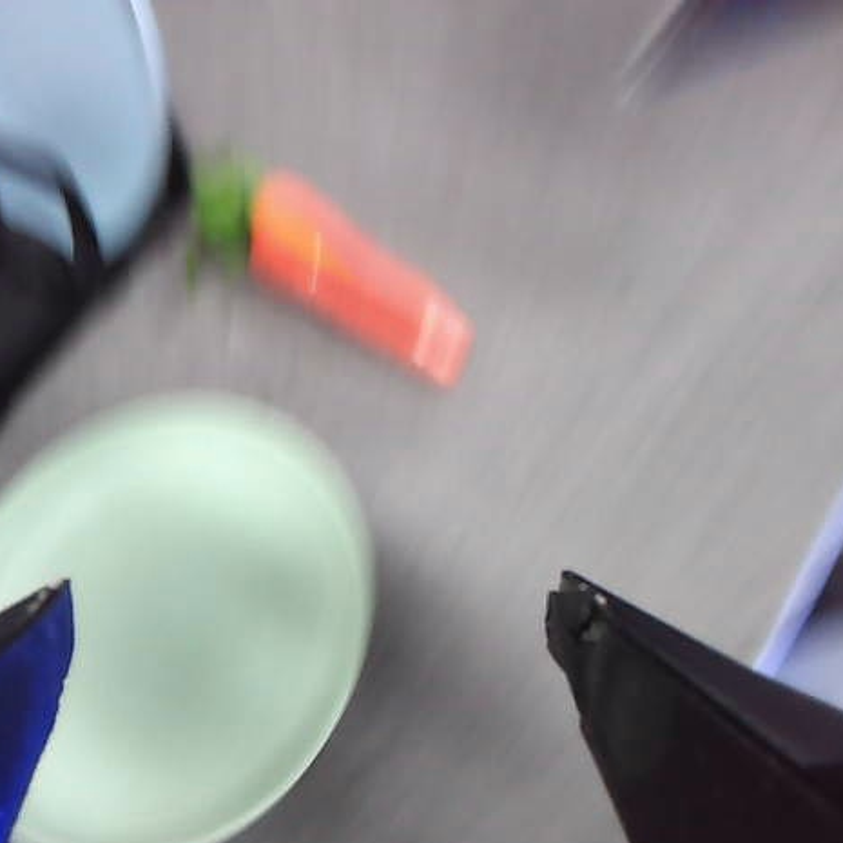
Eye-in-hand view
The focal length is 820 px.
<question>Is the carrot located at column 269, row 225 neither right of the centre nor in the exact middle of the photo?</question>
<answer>yes</answer>
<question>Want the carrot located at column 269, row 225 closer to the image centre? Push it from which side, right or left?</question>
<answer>left</answer>
